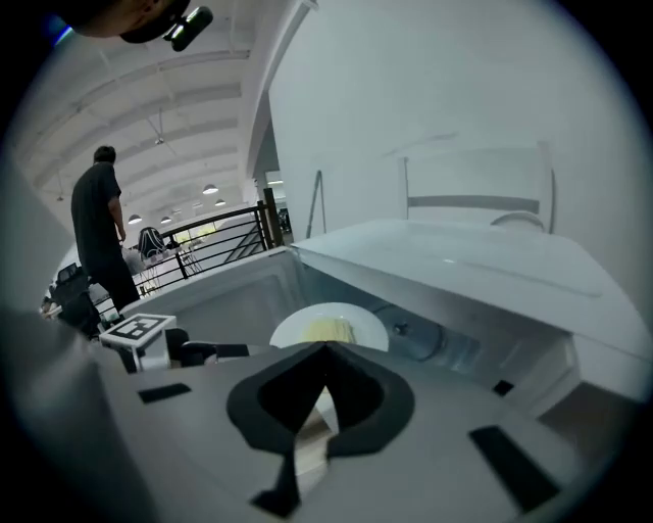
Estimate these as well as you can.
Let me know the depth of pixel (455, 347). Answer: 21.2 centimetres.
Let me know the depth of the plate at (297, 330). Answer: 20.1 centimetres.
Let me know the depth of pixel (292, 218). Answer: 137.0 centimetres.
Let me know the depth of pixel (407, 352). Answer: 23.8 centimetres.
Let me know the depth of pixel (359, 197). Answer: 58.5 centimetres.
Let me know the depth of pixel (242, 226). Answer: 238.4 centimetres.
